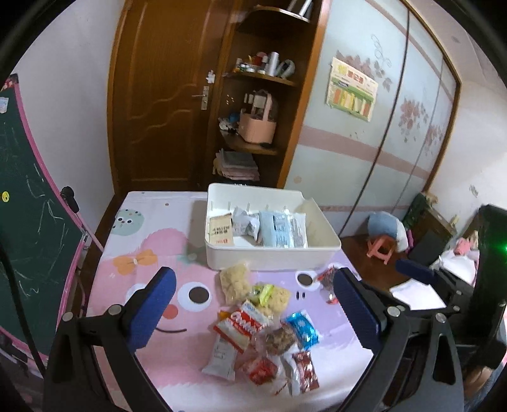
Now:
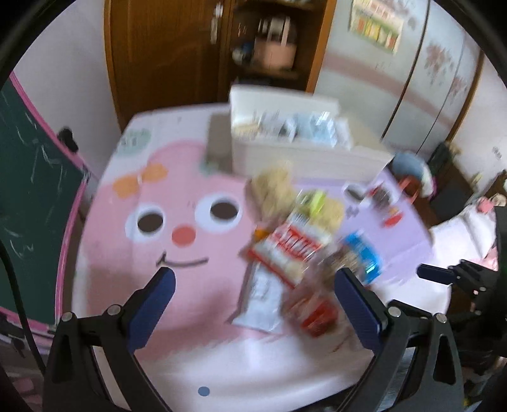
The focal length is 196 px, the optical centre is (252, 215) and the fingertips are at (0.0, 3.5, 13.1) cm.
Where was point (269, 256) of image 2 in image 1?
[227, 331]
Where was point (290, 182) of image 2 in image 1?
[246, 279]
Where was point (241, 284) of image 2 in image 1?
[209, 347]
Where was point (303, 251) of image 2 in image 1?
[250, 329]
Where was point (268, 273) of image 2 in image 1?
[226, 342]
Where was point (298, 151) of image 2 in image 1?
[256, 252]
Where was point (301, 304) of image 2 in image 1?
[248, 363]
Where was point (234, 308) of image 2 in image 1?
[204, 362]
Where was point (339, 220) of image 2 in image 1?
[285, 304]
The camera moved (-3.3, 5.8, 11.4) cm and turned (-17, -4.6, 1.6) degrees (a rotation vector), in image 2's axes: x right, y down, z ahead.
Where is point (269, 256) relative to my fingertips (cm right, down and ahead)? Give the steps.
Same point in image 1: (227, 331)
Lens distortion: too large to triangulate
Depth by eye ≈ 21.6 cm
Right of the camera ≈ 2.0 cm
Down from the camera ≈ 4.7 cm
Offset = (right, down, depth) - fingertips = (2.0, 4.7, 21.6) - (0.0, 3.5, 13.1) = (2.0, 1.2, 8.5) cm
If I closed now, would that point be between the fingertips? no
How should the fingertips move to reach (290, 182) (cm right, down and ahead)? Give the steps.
Same point in image 1: (246, 279)
Lens distortion: too large to triangulate
Depth by eye ≈ 28.6 cm
Right of the camera ≈ 5.7 cm
Down from the camera ≈ -4.8 cm
Offset = (right, down, depth) - fingertips = (5.7, -4.8, 28.6) - (0.0, 3.5, 13.1) = (5.7, -8.3, 15.5) cm
If I closed now, would that point be between the fingertips? no
